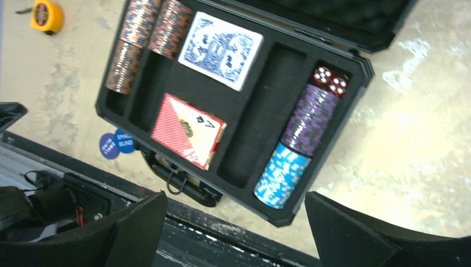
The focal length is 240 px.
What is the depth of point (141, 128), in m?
0.34
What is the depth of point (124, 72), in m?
0.33
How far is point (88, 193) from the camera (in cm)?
45.2
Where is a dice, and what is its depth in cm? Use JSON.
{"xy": [322, 74], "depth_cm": 25.8}
